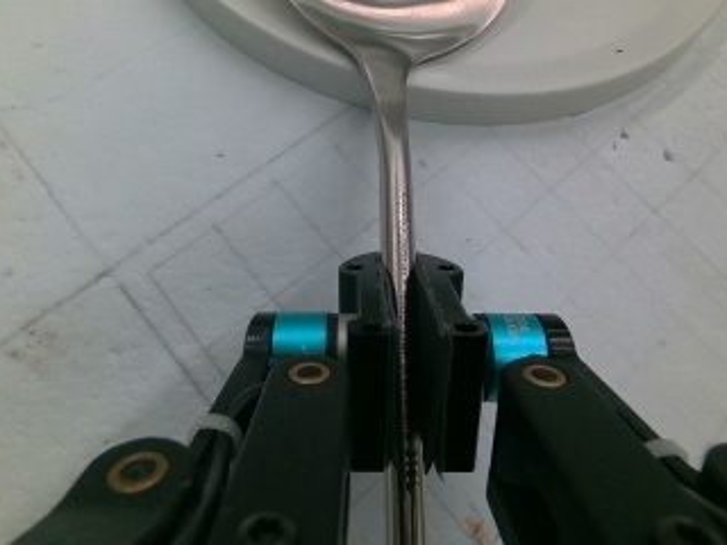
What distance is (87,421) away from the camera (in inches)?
4.27

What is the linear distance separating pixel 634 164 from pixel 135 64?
149 millimetres

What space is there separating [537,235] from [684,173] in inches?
2.09

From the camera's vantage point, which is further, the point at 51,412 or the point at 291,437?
the point at 51,412

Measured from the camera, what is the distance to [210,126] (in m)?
0.14

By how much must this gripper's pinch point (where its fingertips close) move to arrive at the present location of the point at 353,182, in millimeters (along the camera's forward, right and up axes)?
(21, -9, 32)

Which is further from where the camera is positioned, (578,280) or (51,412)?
(578,280)

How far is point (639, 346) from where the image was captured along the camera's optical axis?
129mm

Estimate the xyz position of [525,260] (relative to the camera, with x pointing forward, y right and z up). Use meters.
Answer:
(0.134, 0.043, 0.003)

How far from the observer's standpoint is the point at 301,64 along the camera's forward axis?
138 millimetres

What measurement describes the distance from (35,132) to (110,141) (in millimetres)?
20

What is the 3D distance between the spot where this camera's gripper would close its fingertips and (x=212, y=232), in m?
0.05

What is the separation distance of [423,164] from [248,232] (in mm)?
52

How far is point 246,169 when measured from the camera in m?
0.13

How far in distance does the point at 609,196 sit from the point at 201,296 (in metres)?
0.12

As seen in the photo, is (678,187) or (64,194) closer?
(64,194)

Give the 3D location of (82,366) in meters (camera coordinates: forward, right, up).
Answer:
(0.112, -0.065, -0.022)

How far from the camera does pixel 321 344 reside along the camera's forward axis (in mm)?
78

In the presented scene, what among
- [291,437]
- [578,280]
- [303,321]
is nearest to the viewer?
[291,437]

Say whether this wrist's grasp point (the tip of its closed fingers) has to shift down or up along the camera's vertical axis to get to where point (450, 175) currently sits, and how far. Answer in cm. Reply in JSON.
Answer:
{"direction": "up", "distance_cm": 3.5}

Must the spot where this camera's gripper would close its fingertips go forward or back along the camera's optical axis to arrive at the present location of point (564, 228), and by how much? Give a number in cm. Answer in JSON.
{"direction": "forward", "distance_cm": 2.4}

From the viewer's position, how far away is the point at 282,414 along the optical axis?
2.39 inches

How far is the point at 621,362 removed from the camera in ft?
0.42

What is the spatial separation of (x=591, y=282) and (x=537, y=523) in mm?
84

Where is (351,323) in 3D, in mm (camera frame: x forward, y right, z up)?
(76, -2, -8)

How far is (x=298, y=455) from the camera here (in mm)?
55

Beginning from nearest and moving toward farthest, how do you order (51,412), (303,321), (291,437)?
1. (291,437)
2. (303,321)
3. (51,412)
